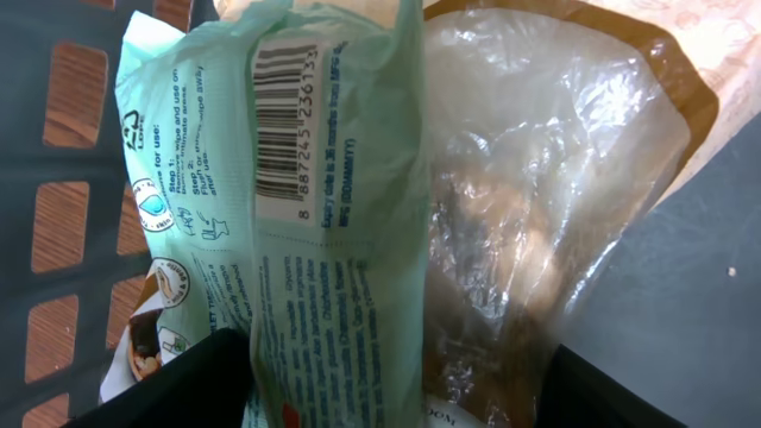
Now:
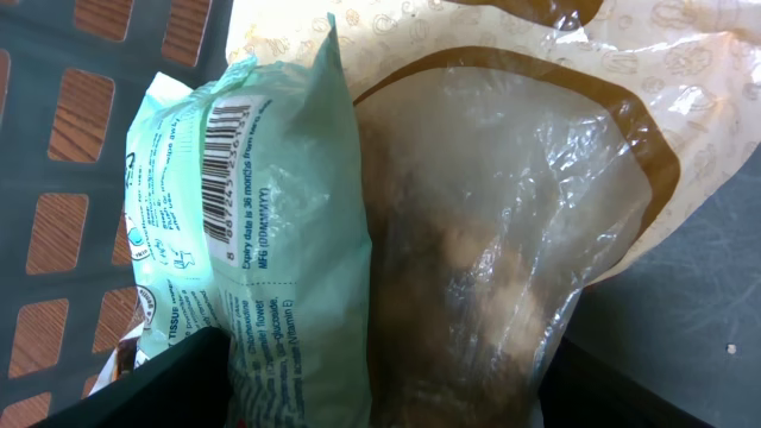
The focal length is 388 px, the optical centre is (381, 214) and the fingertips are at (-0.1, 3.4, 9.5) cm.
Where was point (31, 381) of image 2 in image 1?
[49, 383]
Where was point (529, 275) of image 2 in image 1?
[560, 228]
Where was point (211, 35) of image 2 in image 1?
[198, 1]
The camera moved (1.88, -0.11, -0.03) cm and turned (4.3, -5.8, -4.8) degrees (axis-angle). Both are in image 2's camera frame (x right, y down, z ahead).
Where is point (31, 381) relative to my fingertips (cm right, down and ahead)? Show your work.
Same point in image 1: (49, 383)
Lens distortion: small
With the camera's turn undone = (49, 383) rotated by (-4.3, 5.8, 4.8) degrees = (90, 378)
Disparity in x = 90 - 31 = 59 px
Pixels from centre = 90 - 381 = -291 px
Depth = (focal length * move right - pixels from centre * move ahead) / disparity = (388 * 1.88 - (-291) * (-0.03)) / 59 = (729.44 - 8.73) / 59 = 720.71 / 59 = 12.2 cm
Right of the camera = (x - centre x) * depth / focal length = (31 - 381) * 12.2 / 388 = -11.0 cm
Down from the camera = (y - centre y) * depth / focal length = (381 - 214) * 12.2 / 388 = 5.3 cm
Offset = (right, down, depth) - fingertips = (-11.0, 5.3, 12.2) - (-0.1, 3.4, 9.5) = (-10.9, 1.9, 2.7) cm
Would the fingertips close on that exact spot? no
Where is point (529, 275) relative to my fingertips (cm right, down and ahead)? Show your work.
Same point in image 1: (560, 228)
Lens distortion: small
With the camera's turn undone = (560, 228) rotated by (-4.3, 5.8, 4.8) degrees = (608, 276)
Disparity in x = 608 - 529 = 79 px
Pixels from centre = 608 - 381 = 227 px
Depth = (focal length * move right - pixels from centre * move ahead) / disparity = (388 * 1.88 - 227 * (-0.03)) / 79 = (729.44 - (-6.81)) / 79 = 736.25 / 79 = 9.3 cm
Right of the camera = (x - centre x) * depth / focal length = (529 - 381) * 9.3 / 388 = 3.5 cm
Down from the camera = (y - centre y) * depth / focal length = (275 - 214) * 9.3 / 388 = 1.5 cm
Offset = (right, down, depth) - fingertips = (3.5, 1.5, 9.3) - (-0.1, 3.4, 9.5) = (3.6, -1.9, -0.2) cm
Would the fingertips close on that exact spot? no
